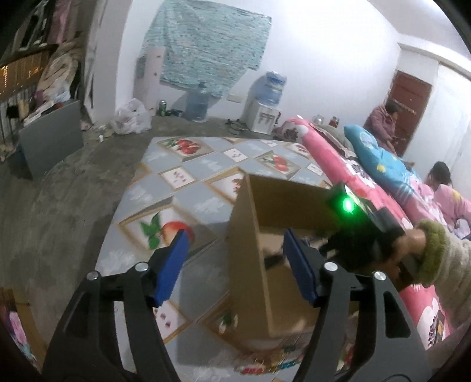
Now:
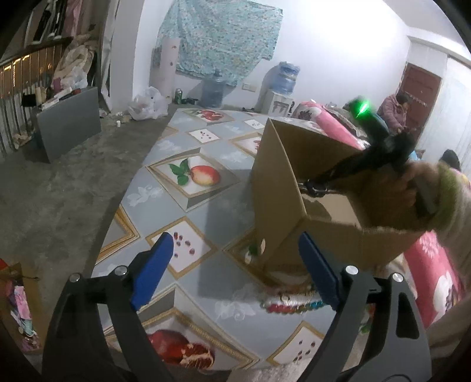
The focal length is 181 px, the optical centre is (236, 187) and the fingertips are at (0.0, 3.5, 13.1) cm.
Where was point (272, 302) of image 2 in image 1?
[245, 366]
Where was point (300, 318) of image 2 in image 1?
[272, 376]
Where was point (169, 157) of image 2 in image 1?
[139, 211]
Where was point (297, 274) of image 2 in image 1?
[271, 339]
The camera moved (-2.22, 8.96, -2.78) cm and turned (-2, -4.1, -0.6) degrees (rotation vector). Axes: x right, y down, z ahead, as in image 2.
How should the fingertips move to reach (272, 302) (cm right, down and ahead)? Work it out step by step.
Same point in image 1: (245, 366)
Lens distortion: too large to triangulate
Depth by eye ~ 18.1 cm
Right of the camera ~ 4.3 cm
Down from the camera ~ 13.7 cm
From the fingertips = (right, down, depth) - fingertips = (4.3, 13.7, 18.1) - (0.0, 3.5, 13.1) = (4.3, 10.2, 5.0) cm
Between the fingers? no
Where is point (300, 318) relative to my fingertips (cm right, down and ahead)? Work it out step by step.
Same point in image 1: (272, 376)
Lens distortion: too large to triangulate
Depth by eye ~ 16.8 cm
Right of the camera ~ 7.8 cm
Down from the camera ~ 16.2 cm
From the fingertips = (right, down, depth) - fingertips = (7.8, 16.2, 16.8) - (0.0, 3.5, 13.1) = (7.8, 12.7, 3.7) cm
Between the fingers? no
